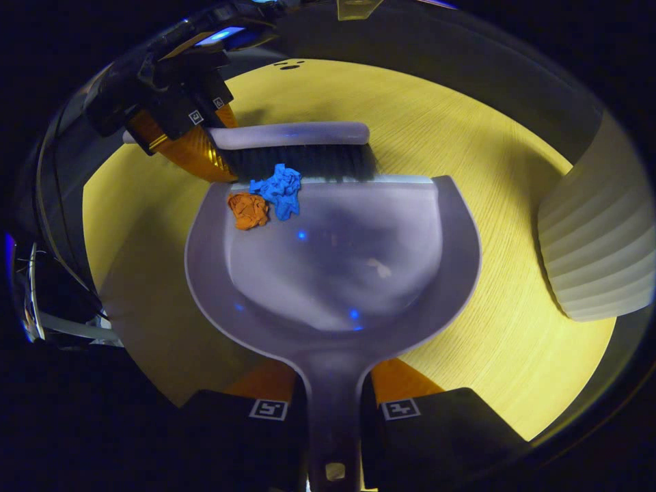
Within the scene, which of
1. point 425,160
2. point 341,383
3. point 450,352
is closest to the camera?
point 341,383

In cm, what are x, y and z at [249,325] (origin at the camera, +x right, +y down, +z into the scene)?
(-5.4, 6.1, 13.4)

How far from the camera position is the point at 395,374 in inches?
3.76

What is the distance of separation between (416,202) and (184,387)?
29.1cm

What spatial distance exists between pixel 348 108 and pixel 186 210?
0.840 feet

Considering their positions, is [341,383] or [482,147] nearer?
[341,383]

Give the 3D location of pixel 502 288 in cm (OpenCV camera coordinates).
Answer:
(15.6, 4.2, 14.7)

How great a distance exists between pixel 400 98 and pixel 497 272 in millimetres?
323

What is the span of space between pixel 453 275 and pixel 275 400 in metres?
0.140

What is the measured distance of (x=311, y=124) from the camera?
138 mm

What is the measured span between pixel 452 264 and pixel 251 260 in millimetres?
155

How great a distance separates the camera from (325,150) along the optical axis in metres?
0.161

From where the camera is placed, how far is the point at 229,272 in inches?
6.54

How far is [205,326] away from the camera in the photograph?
0.505 feet

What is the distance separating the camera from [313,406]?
0.079 metres

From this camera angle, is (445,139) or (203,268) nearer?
(203,268)

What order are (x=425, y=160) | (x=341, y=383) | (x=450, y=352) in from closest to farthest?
1. (x=341, y=383)
2. (x=450, y=352)
3. (x=425, y=160)

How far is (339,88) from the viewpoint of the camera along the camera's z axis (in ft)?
0.932

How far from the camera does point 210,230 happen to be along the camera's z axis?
0.162 metres

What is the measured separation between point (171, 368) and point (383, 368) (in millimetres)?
193

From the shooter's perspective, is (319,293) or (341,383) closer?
(341,383)

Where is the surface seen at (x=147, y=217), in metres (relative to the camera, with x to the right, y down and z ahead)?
(-0.222, -0.042, 0.200)

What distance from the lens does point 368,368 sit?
102 millimetres
